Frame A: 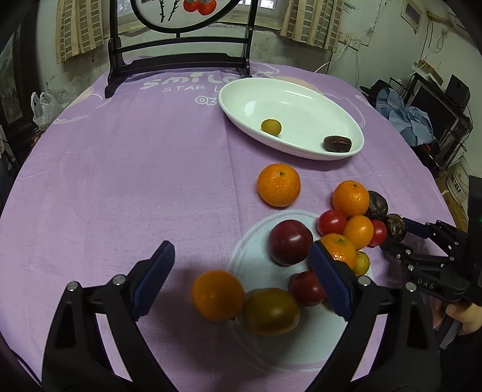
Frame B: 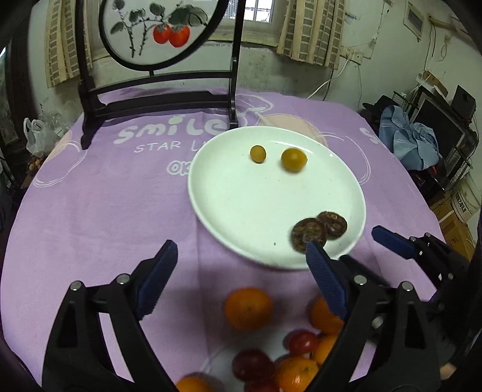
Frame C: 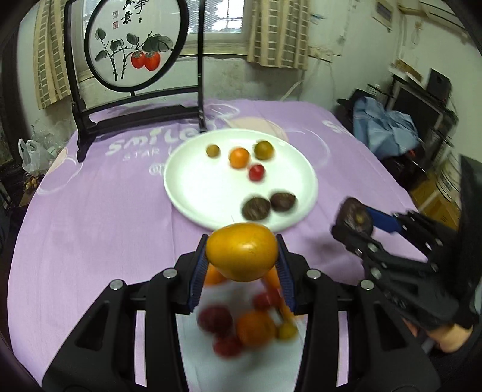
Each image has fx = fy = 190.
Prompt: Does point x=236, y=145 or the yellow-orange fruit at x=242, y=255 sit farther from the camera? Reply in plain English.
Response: Point x=236, y=145.

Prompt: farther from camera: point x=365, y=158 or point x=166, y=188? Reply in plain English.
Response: Point x=365, y=158 is further.

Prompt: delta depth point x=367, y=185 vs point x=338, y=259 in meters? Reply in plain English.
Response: 0.107 m more distance.

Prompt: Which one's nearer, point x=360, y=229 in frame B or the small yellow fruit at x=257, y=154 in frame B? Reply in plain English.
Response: I'd say point x=360, y=229 in frame B.

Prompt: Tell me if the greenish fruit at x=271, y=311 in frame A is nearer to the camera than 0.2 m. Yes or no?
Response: Yes.

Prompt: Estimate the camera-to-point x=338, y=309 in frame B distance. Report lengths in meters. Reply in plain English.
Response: Its depth is about 0.062 m.

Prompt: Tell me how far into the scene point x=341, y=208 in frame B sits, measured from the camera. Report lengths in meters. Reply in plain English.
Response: It's about 0.248 m away.

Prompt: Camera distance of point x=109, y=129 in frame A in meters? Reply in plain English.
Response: Approximately 0.228 m.

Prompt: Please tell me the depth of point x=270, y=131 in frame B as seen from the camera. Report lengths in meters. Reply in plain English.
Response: I'd say 0.321 m.

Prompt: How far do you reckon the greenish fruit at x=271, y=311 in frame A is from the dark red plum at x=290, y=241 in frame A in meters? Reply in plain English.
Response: I get 0.055 m.

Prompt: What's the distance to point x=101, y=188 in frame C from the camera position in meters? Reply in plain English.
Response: Around 0.280 m.

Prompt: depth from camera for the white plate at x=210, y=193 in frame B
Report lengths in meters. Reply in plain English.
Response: It's 0.239 m away.

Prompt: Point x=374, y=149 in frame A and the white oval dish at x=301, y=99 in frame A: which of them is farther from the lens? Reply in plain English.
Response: The white oval dish at x=301, y=99 in frame A is further.

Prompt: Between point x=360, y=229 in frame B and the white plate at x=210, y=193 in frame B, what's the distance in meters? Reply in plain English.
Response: Roughly 0.200 m in a straight line.

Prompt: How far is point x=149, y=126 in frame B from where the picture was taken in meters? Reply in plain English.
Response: It's roughly 0.336 m from the lens.

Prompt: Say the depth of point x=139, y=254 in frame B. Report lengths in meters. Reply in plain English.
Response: The camera is 0.181 m from point x=139, y=254 in frame B.

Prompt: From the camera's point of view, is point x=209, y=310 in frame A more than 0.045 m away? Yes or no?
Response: Yes.

